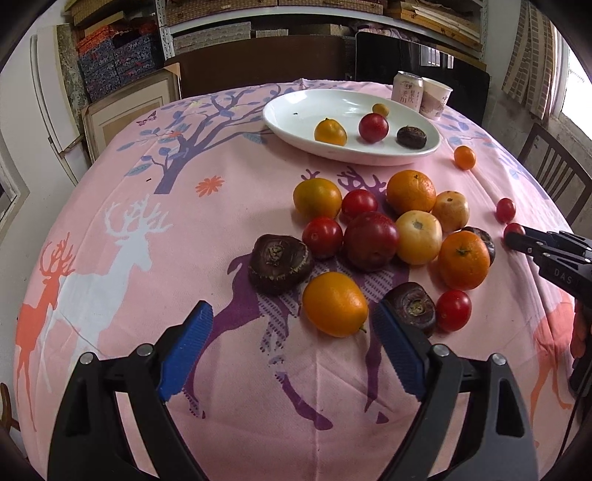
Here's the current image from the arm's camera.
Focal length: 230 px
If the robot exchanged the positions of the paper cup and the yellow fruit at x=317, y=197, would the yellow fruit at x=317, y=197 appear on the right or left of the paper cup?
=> right
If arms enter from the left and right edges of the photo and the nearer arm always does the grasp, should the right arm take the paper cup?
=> yes
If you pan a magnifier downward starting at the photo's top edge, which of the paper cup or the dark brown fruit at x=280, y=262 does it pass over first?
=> the paper cup
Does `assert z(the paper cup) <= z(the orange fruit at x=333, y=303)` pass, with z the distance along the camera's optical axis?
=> no
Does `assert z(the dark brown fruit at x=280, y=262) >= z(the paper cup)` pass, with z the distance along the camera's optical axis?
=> no
